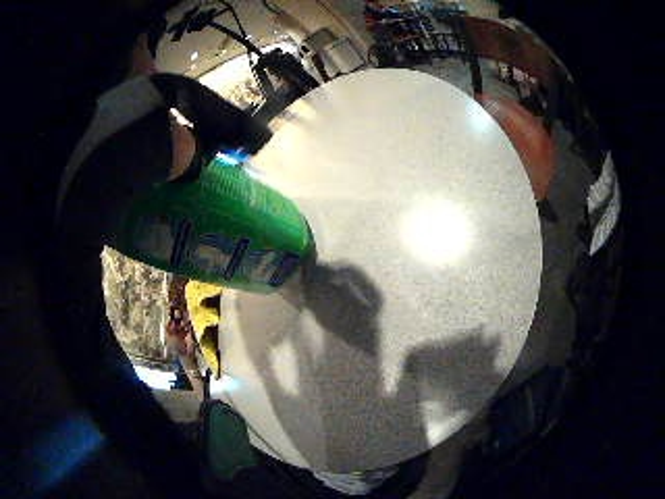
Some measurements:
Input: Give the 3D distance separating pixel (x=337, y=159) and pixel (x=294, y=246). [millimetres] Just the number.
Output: 89
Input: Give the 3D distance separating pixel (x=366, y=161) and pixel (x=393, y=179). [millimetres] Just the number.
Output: 32
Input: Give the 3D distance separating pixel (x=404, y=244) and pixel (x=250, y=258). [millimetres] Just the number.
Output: 83
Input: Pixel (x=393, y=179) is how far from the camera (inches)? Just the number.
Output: 3.6
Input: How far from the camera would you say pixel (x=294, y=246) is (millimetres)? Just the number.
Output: 100
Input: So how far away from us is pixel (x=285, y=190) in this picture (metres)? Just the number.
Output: 0.170
